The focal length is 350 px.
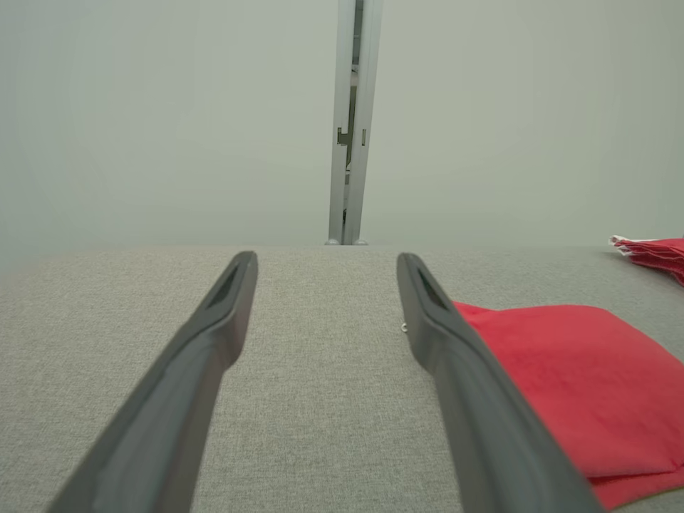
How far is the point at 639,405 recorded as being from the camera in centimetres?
26.1

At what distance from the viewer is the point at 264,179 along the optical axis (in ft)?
2.541

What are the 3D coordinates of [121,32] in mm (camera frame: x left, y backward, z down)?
(418, -597, -427)

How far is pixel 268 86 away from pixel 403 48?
0.283 m

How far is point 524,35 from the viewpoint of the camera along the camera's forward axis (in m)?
0.716

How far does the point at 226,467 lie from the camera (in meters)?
0.222

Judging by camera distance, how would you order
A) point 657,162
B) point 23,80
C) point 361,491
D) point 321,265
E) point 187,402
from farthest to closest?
1. point 657,162
2. point 23,80
3. point 321,265
4. point 361,491
5. point 187,402

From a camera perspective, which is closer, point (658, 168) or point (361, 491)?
point (361, 491)

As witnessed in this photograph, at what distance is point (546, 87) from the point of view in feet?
2.536

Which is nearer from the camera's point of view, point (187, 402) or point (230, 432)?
point (187, 402)

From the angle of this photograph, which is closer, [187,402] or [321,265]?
[187,402]

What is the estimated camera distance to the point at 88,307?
349 mm

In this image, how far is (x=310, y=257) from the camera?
0.487m

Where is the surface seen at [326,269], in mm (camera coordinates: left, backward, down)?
(20, -453, 17)

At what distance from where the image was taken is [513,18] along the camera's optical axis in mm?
697

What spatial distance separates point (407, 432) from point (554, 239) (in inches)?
35.22

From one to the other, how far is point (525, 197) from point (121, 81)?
95.1 cm

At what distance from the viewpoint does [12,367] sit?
10.68 inches

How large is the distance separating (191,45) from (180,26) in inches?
1.44

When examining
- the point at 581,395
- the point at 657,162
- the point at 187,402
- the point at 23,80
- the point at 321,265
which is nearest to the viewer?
the point at 187,402

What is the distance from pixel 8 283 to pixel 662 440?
2.175 ft

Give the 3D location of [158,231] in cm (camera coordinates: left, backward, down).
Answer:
(43.7, -78.9, -6.1)

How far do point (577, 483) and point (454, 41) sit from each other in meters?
0.824
